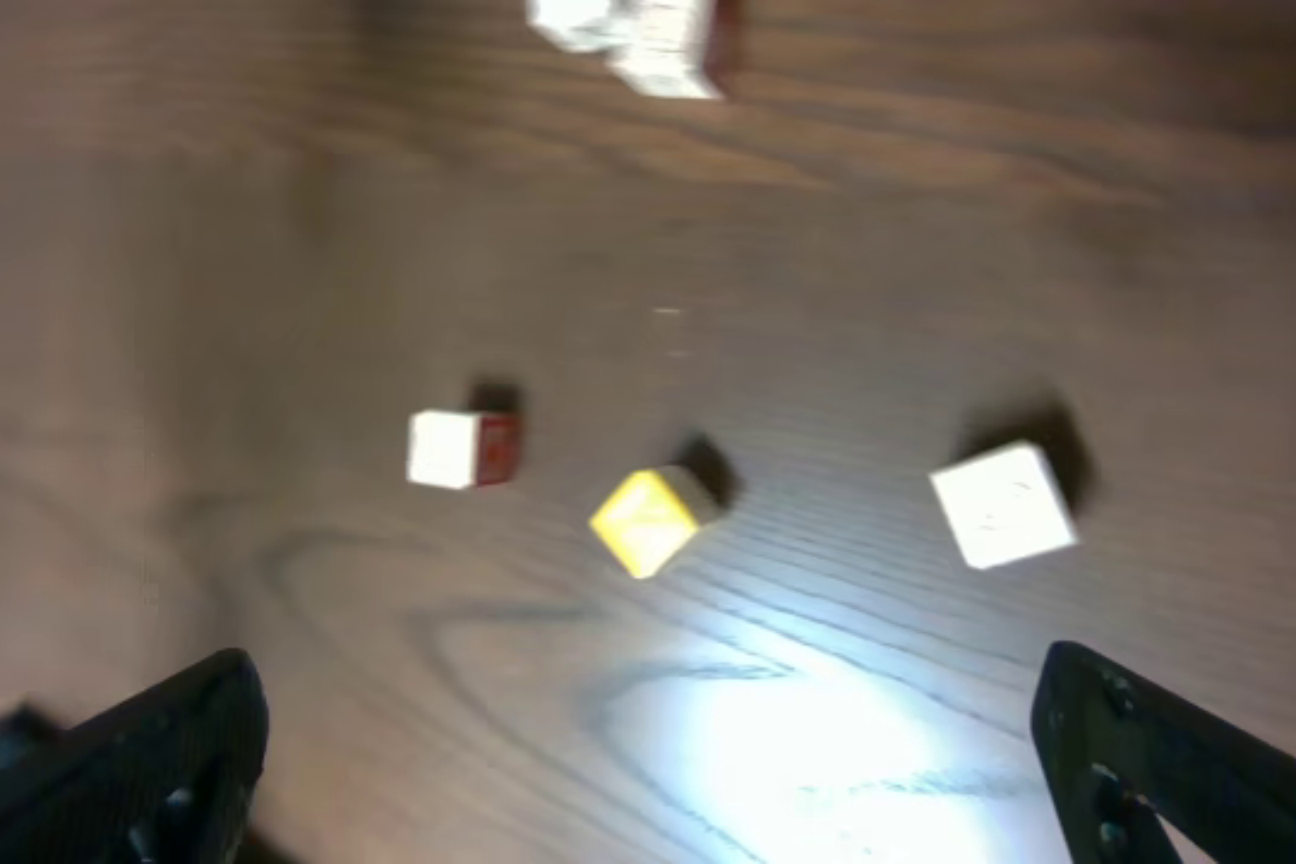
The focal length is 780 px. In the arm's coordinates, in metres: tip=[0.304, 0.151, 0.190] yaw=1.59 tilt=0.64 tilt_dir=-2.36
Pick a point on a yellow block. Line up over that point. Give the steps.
Yellow block: at (646, 522)
Spot straight below the gripper: (897, 541)
Offset right in the image ≈ -0.082 m
Offset up in the image ≈ 0.005 m
Image right, in the arm's axes = (cos(yaw), sin(yaw)) = (cos(1.59), sin(1.59)) = (-0.019, 1.000)
Image up, in the arm's axes = (-sin(yaw), cos(yaw)) = (-1.000, -0.019)
Move = offset right * image right + offset up * image up = -0.082 * (-0.019, 1.000) + 0.005 * (-1.000, -0.019) = (-0.003, -0.082) m
Target = tip + move = (0.304, 0.151) + (-0.003, -0.082) = (0.301, 0.069) m
Distance to move = sqrt((-0.003)^2 + (-0.082)^2) = 0.082 m
Already lined up (within 0.02 m)? 0.082 >= 0.02, so no
